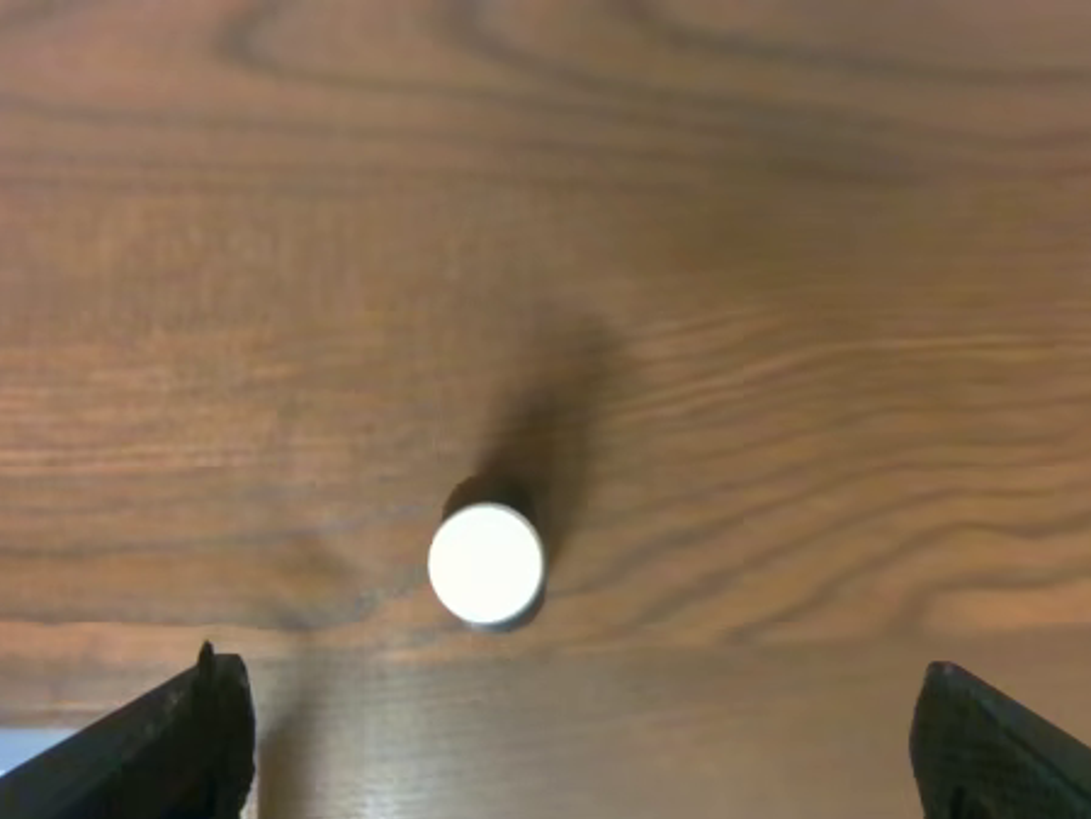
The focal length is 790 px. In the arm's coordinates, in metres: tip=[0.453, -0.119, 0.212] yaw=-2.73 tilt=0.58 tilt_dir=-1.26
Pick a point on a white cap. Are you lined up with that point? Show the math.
White cap: pixel (487, 548)
Where the gripper would land: (547, 603)
Offset right in the picture ~ -0.018 m
Offset up in the picture ~ 0.022 m
Picture right, in the arm's axes = (cos(yaw), sin(yaw)) = (cos(-2.73), sin(-2.73)) = (-0.916, -0.400)
Picture up, in the arm's axes = (-sin(yaw), cos(yaw)) = (0.400, -0.916)
Move = offset right * picture right + offset up * picture up = -0.018 * (-0.916, -0.400) + 0.022 * (0.400, -0.916) = (0.025, -0.013) m
New position = tip + move = (0.453, -0.119) + (0.025, -0.013) = (0.478, -0.132) m
Length of the move = sqrt(0.025**2 + (-0.013)**2) = 0.028 m
Lined up (within 0.02 m)? 0.028 >= 0.02, so no
